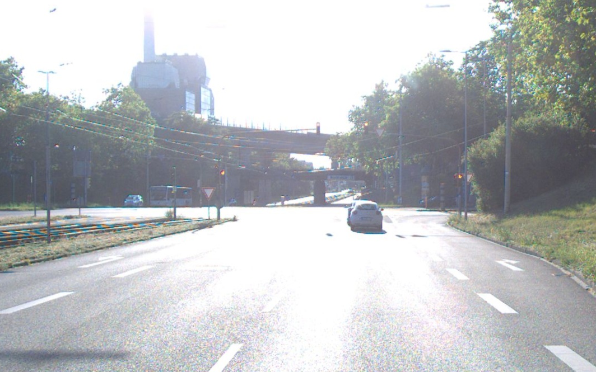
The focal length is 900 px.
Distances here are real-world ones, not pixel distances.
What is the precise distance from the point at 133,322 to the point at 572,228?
27.8m

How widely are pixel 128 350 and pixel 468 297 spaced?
263 inches

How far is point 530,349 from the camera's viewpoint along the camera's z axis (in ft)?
30.3

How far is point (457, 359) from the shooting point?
8.66 m

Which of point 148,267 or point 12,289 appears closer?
point 12,289

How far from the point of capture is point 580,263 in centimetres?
2061

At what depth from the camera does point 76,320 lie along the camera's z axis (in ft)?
38.9

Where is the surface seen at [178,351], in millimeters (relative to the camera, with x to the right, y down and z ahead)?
(-1196, 1604, 9328)

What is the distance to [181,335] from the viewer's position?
10.4 m

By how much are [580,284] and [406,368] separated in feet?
32.3

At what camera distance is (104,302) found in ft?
45.7

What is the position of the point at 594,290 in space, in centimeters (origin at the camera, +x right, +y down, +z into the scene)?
(534, 180, 1582)

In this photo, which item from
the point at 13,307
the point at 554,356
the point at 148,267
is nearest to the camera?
the point at 554,356

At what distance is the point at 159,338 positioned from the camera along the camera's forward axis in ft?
33.6

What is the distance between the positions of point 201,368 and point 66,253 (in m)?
19.1

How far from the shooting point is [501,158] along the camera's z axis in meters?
61.2

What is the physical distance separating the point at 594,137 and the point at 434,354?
60.0 m

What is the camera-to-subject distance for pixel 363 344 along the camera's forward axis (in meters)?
9.66

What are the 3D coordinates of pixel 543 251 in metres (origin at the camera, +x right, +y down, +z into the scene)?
(7.67, 1.95, 27.76)

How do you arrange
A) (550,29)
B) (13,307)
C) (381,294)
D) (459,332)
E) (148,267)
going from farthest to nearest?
(550,29), (148,267), (381,294), (13,307), (459,332)

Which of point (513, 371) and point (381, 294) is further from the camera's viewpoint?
point (381, 294)

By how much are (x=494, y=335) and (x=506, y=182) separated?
46.9 metres
